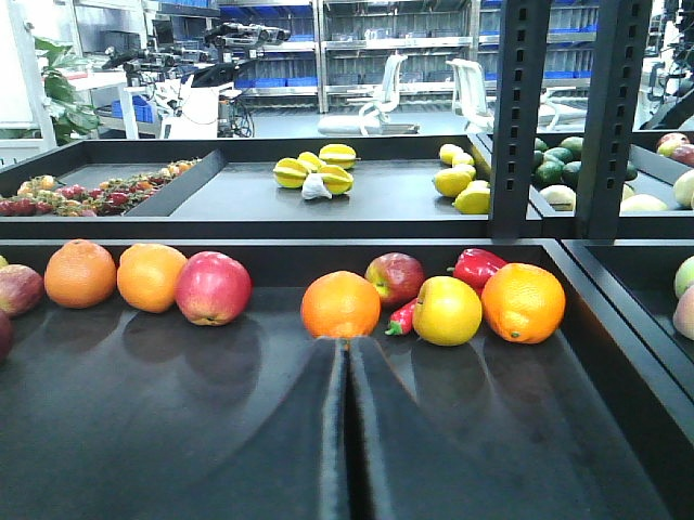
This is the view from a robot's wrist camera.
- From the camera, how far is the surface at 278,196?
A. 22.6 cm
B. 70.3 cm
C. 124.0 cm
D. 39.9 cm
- C
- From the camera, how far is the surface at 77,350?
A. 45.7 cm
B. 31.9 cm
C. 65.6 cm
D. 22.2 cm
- C
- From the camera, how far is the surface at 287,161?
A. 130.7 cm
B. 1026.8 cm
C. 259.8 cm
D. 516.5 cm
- A
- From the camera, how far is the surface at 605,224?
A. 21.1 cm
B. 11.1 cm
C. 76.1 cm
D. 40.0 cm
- C
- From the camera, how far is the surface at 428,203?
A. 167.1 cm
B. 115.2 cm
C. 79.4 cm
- B
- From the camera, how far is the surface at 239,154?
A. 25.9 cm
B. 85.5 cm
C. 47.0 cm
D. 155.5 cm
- D
